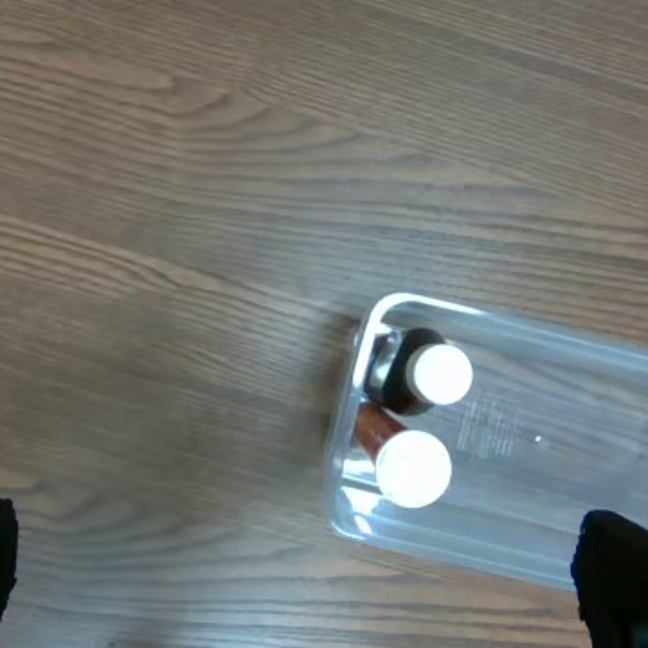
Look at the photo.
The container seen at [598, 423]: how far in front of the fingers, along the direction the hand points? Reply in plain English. Only counting the approach direction, the container seen at [598, 423] is forward of the fingertip plane by 271 millimetres.
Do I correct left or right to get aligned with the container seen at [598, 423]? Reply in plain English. To reach the container seen at [598, 423], the hand has to go right.
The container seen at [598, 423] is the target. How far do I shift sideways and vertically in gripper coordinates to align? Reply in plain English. In the gripper's own frame, pointing the fingers straight at the container seen at [598, 423] calls for a shift of 216 millimetres to the right and 172 millimetres down.
